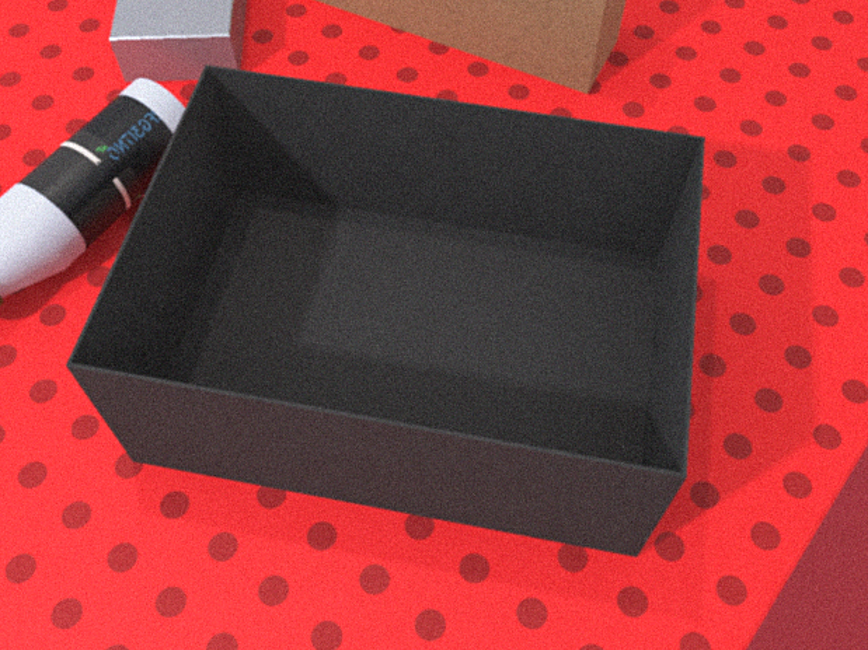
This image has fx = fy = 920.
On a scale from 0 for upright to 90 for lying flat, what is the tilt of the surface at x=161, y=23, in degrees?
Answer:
90°.
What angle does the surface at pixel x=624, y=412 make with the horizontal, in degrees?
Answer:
0°.
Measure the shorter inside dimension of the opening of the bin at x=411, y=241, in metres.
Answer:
0.17 metres.
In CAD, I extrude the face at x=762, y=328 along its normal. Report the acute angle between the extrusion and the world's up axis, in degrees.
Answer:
0°.
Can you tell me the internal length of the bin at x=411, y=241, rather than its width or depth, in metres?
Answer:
0.24 metres.
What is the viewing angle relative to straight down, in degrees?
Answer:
31°.
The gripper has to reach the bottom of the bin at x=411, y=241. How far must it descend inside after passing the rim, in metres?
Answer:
0.09 metres.
